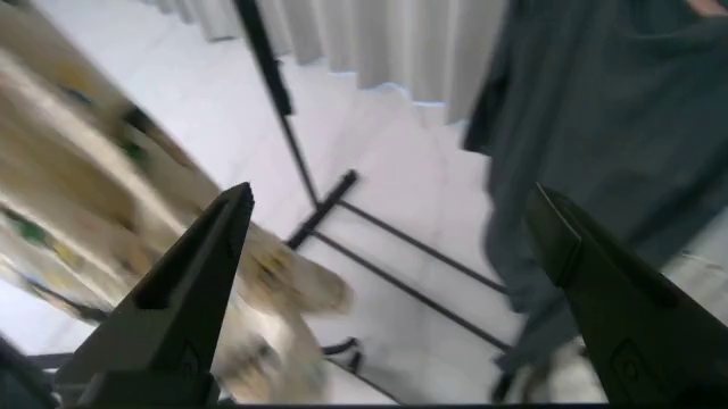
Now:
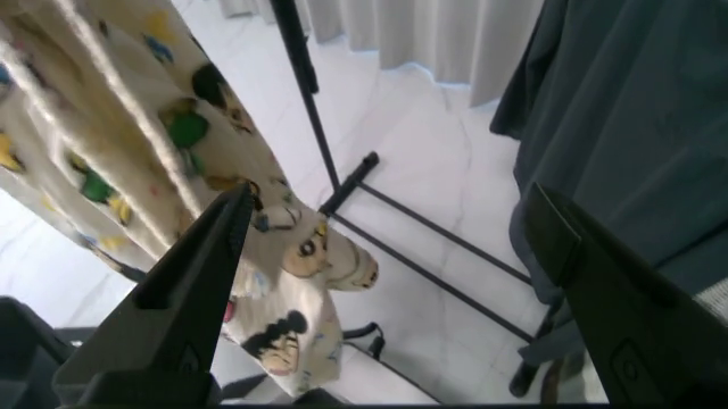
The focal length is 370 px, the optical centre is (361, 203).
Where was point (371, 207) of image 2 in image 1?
[351, 223]
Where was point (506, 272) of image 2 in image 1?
[482, 283]
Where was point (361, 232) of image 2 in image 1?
[341, 248]
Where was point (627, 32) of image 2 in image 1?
[564, 60]
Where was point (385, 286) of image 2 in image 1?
[365, 301]
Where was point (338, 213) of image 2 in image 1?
[318, 230]
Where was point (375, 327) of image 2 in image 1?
[353, 343]
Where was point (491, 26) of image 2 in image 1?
[461, 48]
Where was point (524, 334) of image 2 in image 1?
[502, 344]
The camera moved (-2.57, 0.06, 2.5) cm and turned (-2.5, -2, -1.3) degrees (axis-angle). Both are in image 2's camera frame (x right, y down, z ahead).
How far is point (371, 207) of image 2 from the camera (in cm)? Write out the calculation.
Match in image 1: (351, 223)
Lens distortion: small
Corrected for the turn = (351, 223) rotated by (2.5, 2, 1.3) degrees = (364, 207)
Parallax in x = 364 - 371 = -7 px, too small to triangulate
Estimated depth ≈ 121.3 cm
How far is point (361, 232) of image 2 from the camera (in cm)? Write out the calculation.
Match in image 1: (341, 248)
Lens distortion: small
Corrected for the turn = (341, 248) rotated by (2.5, 2, 1.3) degrees = (353, 231)
Parallax in x = 353 - 361 = -8 px, too small to triangulate
Estimated depth ≈ 116.1 cm
